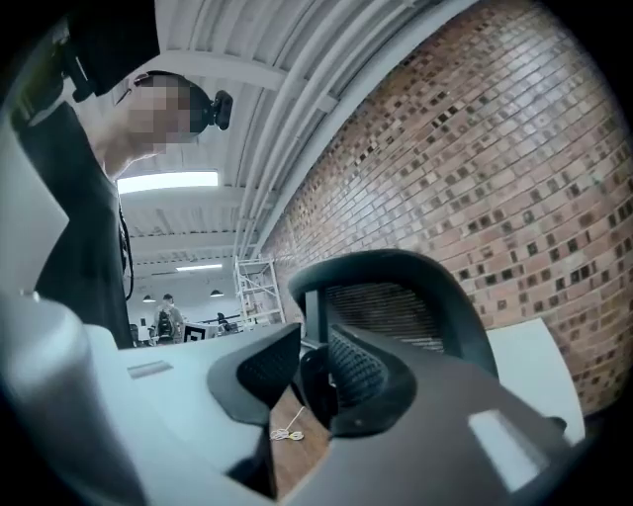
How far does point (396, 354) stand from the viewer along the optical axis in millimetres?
57

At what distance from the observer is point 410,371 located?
0.151 ft
